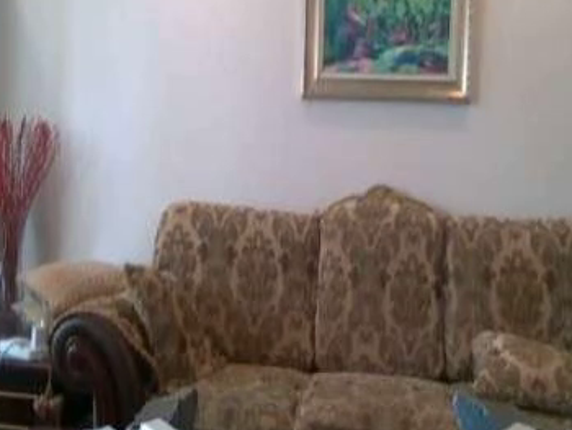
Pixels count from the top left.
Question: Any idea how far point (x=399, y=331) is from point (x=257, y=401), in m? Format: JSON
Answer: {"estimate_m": 0.74}

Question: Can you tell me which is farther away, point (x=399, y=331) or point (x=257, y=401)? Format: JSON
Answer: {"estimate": "point (x=399, y=331)"}

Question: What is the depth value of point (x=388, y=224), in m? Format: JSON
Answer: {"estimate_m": 2.35}

